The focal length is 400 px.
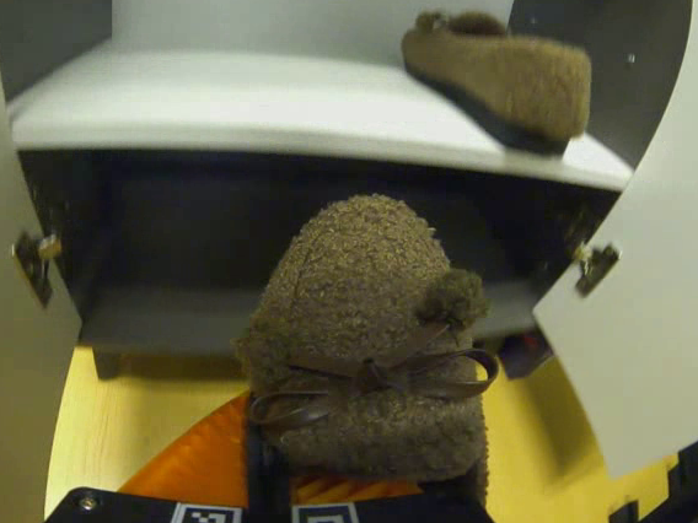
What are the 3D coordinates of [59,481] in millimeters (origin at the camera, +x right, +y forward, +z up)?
(-263, 250, -260)

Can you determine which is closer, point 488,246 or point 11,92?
point 11,92

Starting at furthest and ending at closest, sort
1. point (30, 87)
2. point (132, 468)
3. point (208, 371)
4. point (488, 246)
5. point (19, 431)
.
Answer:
point (488, 246) → point (208, 371) → point (132, 468) → point (30, 87) → point (19, 431)

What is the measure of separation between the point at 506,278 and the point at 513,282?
1.0 cm

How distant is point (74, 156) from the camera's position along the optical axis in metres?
0.252

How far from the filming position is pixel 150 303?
30.8cm

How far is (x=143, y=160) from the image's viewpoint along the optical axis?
1.467 ft

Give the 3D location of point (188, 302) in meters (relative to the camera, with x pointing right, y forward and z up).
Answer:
(-0.138, 0.321, -0.043)

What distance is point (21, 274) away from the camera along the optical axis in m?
0.170

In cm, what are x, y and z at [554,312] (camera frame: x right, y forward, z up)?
(22.0, 37.5, -6.3)

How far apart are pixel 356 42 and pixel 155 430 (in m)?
0.594

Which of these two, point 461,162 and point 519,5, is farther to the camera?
point 519,5

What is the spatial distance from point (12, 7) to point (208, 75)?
162 mm

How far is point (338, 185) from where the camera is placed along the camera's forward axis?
0.514 meters

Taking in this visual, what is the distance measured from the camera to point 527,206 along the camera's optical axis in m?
0.439

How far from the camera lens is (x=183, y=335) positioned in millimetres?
296

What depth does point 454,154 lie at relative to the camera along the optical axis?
23.9 centimetres

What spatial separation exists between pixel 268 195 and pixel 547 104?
1.127 feet

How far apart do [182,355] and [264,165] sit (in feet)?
1.031

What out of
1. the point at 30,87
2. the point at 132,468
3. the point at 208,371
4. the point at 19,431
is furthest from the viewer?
the point at 208,371

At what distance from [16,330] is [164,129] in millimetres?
161

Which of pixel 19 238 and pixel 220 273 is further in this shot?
pixel 220 273

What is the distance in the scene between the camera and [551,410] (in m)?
0.461
